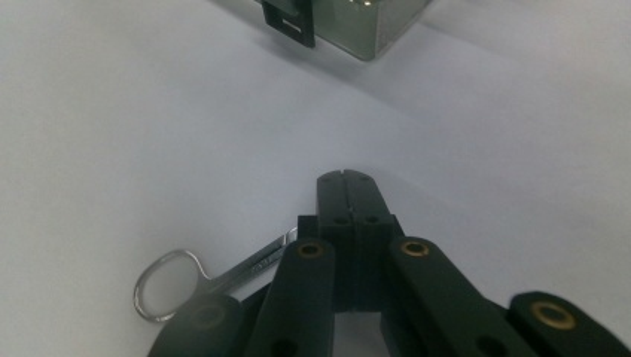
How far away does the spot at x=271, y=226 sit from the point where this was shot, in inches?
About 4.6 inches from the camera.
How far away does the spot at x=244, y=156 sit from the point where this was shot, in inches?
About 5.1 inches from the camera.
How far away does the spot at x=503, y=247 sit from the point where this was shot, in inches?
About 4.0 inches from the camera.
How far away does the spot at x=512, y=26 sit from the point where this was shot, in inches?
About 5.3 inches from the camera.
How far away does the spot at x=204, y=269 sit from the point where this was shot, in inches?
About 4.5 inches from the camera.
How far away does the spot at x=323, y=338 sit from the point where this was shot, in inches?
About 1.8 inches from the camera.
